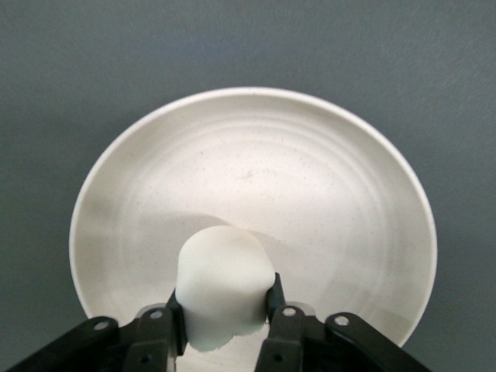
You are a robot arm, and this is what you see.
[request] Estimate how much forward motion is left before the fingertips draw level with the plate at pixel (280, 164).
[reply] 1.1 centimeters
[request] Left or right: where is the plate at pixel (280, 164) relative to the jaws?
[reply] Right
[request] To aim straight at the plate at pixel (280, 164), how far up or down in the gripper's own frame should the gripper travel?
[reply] 7.5 centimeters up
